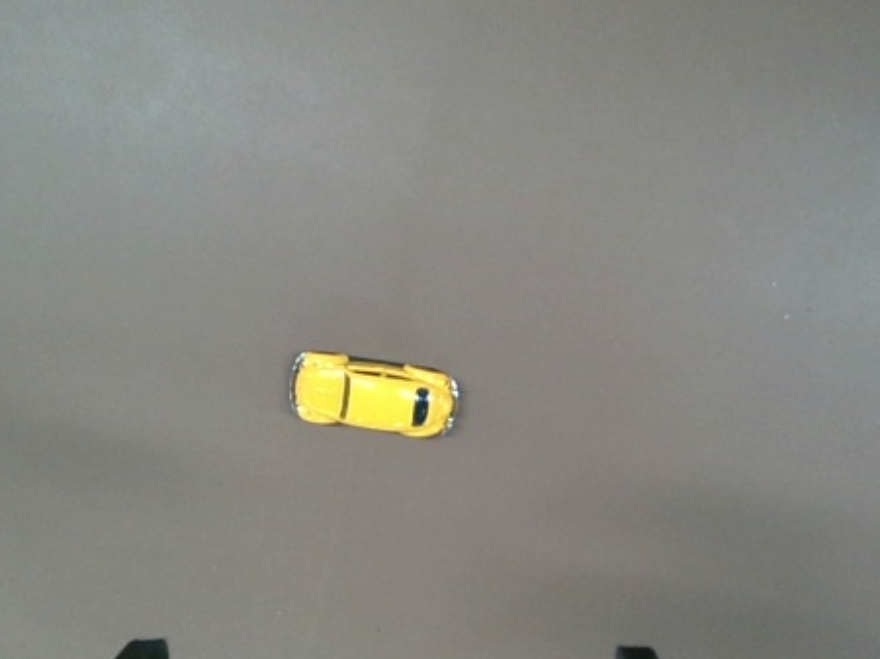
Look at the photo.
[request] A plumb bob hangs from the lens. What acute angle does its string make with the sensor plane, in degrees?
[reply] 84°
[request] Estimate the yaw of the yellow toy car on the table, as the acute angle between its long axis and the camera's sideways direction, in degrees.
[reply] 5°
